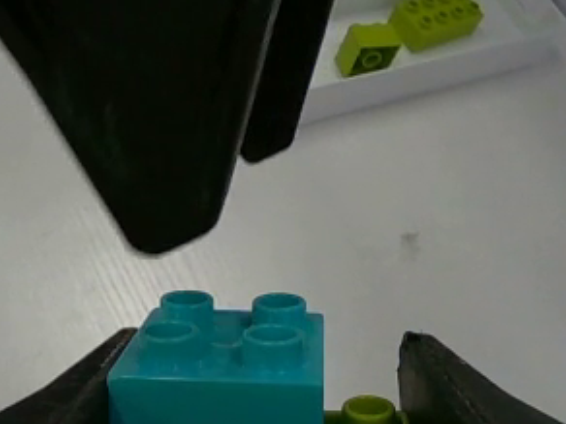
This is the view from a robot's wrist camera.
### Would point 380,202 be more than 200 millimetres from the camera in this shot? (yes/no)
yes

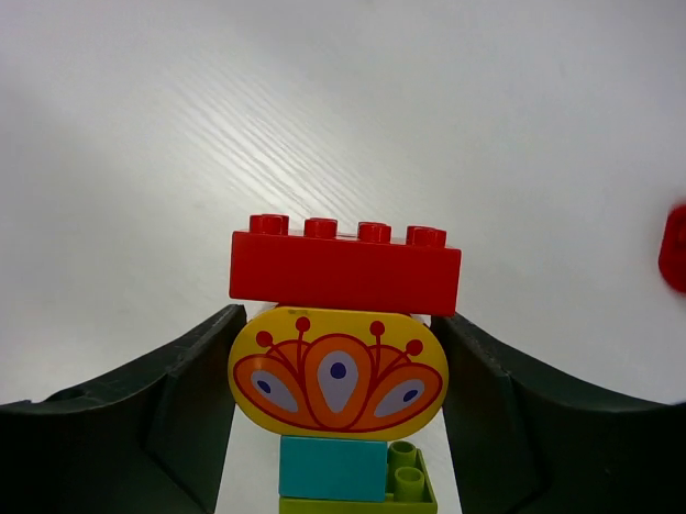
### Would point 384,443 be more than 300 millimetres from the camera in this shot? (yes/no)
no

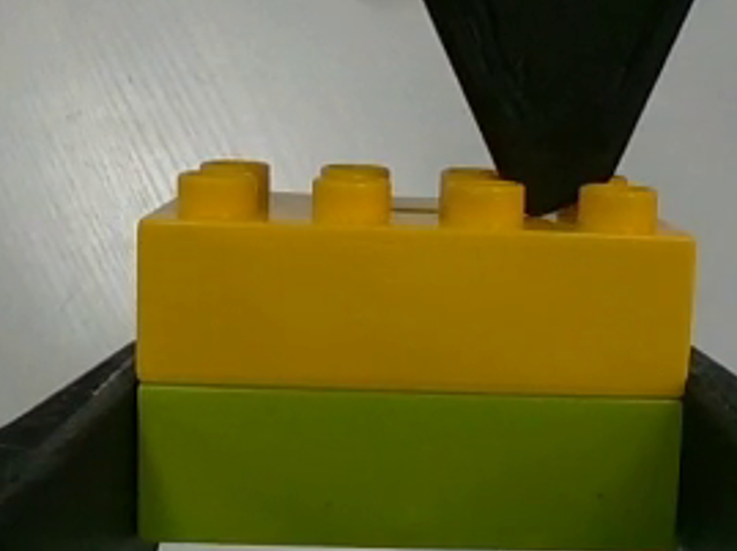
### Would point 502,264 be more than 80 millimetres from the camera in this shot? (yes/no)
yes

